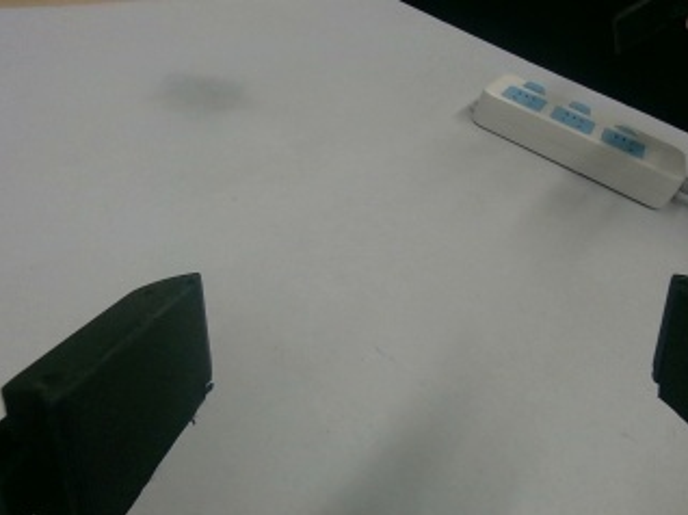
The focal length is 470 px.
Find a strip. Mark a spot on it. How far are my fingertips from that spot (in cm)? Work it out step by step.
Where the fingertips would meet: at (427, 291), depth ≈ 11.4 cm
Strip: at (578, 135), depth ≈ 35.5 cm
Forward = object depth − fingertip depth = 35.5 − 11.4 = 24.1 cm
Right of the fingertips ≈ 13.5 cm
Down from the fingertips ≈ -10.2 cm
Straight-line distance = √(forward² + right² + down²) = √(24.1² + 13.5² + (-10.2)²) = 29.4 cm
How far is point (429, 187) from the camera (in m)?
0.301
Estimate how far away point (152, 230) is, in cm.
21.6
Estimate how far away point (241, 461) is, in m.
0.154
